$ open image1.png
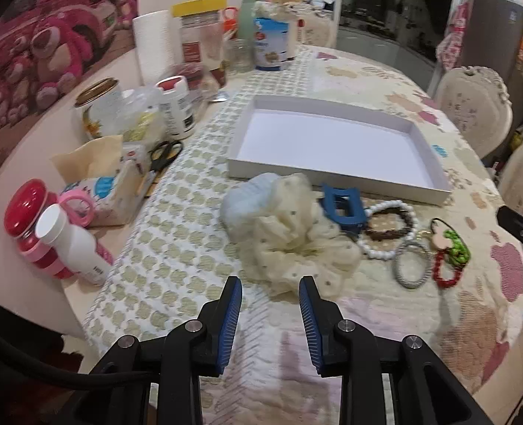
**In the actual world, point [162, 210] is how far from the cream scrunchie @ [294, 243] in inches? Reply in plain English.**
About 6.9 inches, straight-line.

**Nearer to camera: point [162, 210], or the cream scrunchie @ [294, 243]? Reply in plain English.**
The cream scrunchie @ [294, 243] sits closer.

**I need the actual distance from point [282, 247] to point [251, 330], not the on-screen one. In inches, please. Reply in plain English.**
Around 3.3 inches, point to point.

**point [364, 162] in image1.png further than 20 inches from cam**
No

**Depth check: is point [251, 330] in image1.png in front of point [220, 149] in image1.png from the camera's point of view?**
Yes

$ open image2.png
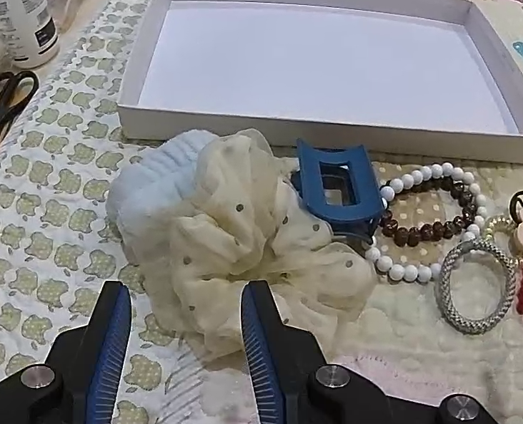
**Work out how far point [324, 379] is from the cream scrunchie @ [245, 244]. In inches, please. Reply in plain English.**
Roughly 5.6 inches in a straight line.

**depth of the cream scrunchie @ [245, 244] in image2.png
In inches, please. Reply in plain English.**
Maybe 8.7 inches.

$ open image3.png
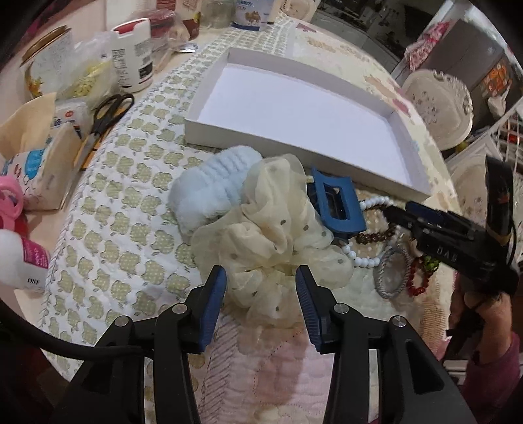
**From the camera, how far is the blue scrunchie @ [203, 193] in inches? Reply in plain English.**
Somewhere near 5.1 inches.

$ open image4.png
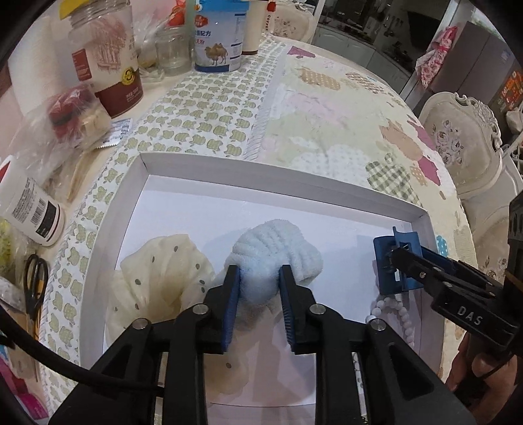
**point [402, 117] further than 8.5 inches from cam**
Yes

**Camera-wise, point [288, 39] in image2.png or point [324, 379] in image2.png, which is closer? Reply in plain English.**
Point [324, 379] in image2.png is closer.

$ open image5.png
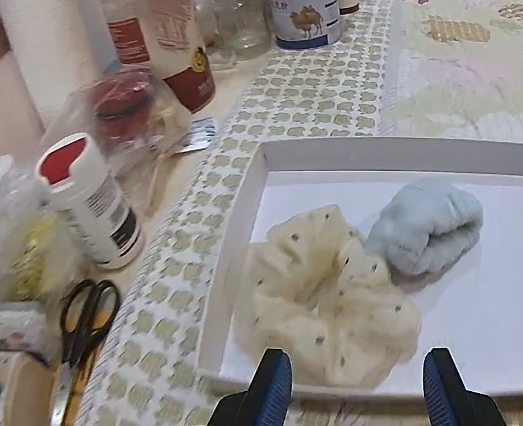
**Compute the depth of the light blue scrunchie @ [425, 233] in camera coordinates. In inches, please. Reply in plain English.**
Estimated at 9.3 inches.

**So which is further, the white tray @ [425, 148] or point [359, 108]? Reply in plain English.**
That would be point [359, 108].

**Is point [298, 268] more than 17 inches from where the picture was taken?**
No

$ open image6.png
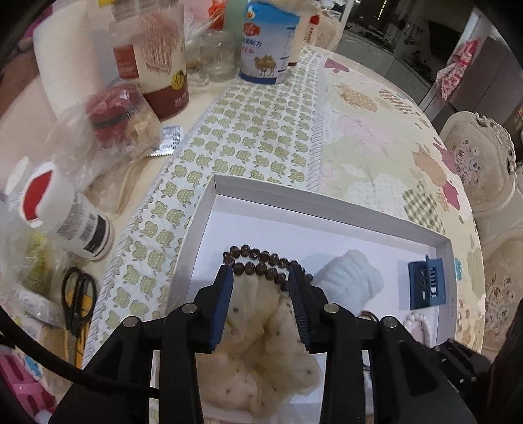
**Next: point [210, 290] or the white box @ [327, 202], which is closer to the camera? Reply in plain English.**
Point [210, 290], I think.

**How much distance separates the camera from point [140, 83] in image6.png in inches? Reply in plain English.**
Estimated at 7.2 inches.

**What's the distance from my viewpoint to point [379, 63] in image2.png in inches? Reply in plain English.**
Estimated at 14.5 inches.

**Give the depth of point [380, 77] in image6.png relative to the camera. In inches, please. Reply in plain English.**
Roughly 21.0 inches.

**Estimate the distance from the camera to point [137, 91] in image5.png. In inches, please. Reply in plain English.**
15.1 inches, roughly.

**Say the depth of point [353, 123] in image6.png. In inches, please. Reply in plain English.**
12.3 inches, roughly.

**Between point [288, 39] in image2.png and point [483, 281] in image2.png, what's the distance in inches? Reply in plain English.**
About 10.4 inches.

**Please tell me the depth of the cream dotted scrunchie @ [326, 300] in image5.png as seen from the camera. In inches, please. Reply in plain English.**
9.5 inches.

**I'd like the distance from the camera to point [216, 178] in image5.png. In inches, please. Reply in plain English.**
15.4 inches or so.

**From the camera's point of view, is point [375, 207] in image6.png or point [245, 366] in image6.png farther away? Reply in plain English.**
Point [375, 207] in image6.png lies farther out.

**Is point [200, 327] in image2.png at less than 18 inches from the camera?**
Yes

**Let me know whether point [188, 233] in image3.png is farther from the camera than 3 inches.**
Yes

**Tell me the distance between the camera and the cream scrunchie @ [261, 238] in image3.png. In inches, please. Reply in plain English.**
The depth is 4.7 inches.

